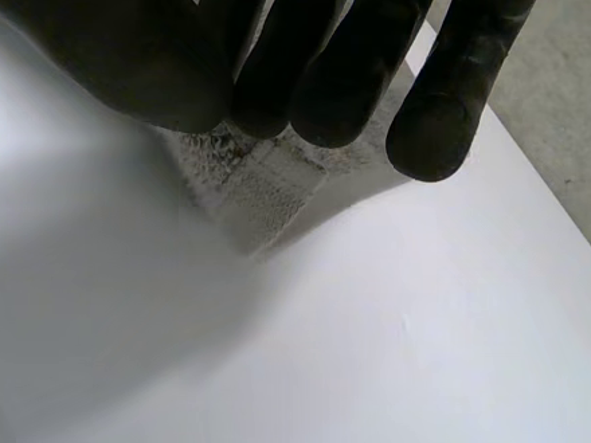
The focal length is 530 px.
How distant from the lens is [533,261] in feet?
1.40

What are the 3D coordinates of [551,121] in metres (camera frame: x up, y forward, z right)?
(0.101, 0.541, 0.257)

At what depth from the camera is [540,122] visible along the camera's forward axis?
0.55m

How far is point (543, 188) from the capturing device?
1.768ft

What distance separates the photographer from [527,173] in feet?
1.74

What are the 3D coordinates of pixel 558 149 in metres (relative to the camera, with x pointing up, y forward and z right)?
(0.073, 0.546, 0.265)

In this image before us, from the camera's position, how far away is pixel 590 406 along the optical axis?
1.202 ft

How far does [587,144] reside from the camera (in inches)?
20.87

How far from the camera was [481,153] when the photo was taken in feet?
1.58

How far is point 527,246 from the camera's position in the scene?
1.416ft

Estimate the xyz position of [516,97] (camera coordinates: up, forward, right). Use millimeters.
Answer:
(129, 551, 227)

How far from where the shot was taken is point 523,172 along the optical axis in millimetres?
526

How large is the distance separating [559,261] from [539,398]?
0.569 ft
